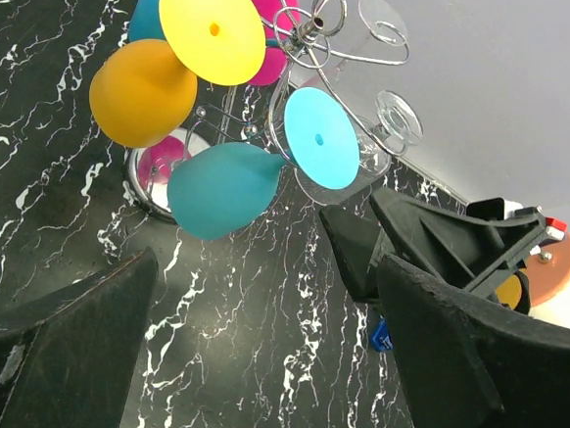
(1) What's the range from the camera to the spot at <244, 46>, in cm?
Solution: The estimated depth of the spot at <244, 46> from the camera is 24.3 centimetres.
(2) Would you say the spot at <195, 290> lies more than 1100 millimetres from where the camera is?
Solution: No.
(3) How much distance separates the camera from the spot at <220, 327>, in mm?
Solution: Measured from the camera, the spot at <220, 327> is 539 millimetres away.
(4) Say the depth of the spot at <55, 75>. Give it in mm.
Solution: The spot at <55, 75> sits 503 millimetres from the camera.
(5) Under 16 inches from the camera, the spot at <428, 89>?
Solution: No.
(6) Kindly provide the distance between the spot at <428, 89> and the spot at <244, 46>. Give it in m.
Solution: The direct distance between the spot at <428, 89> and the spot at <244, 46> works out to 0.601 metres.
